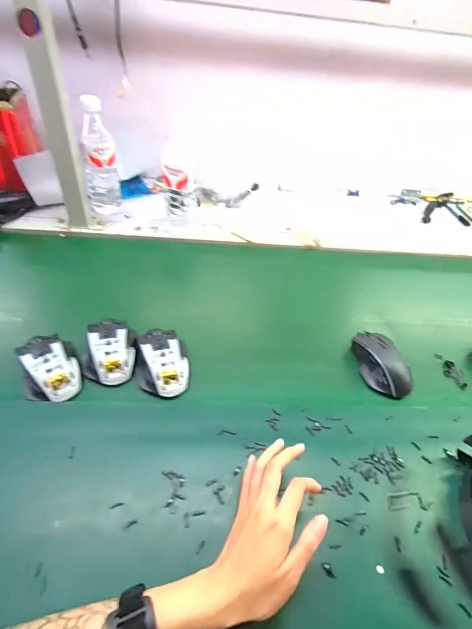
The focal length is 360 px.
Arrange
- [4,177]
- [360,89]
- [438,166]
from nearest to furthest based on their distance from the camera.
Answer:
[4,177]
[360,89]
[438,166]

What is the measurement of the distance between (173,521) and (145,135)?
31.15 inches

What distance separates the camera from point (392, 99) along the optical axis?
0.948m

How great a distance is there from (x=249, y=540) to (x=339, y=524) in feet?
0.404

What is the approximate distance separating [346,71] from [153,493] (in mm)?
1013

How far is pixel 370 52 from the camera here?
0.870 m

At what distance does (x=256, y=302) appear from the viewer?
3.020 ft

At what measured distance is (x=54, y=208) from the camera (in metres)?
0.805

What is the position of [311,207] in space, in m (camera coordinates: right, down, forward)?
(0.198, -0.283, 0.946)

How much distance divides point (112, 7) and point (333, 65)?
51.4 cm

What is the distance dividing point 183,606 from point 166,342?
12.03 inches

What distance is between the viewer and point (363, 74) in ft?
2.957

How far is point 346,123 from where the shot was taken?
96.7 centimetres

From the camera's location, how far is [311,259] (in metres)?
0.905

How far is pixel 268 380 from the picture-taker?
2.996 ft

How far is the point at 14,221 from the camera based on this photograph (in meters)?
0.752

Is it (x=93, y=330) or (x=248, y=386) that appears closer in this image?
(x=93, y=330)

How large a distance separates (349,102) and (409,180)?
30.3 cm

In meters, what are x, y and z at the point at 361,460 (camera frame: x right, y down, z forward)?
(0.157, 0.183, 0.448)

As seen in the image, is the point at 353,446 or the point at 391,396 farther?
the point at 391,396

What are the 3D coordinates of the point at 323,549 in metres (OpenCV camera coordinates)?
(0.092, 0.246, 0.376)

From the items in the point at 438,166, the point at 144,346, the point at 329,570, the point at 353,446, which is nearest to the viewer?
the point at 329,570

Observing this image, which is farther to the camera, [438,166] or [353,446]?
[438,166]
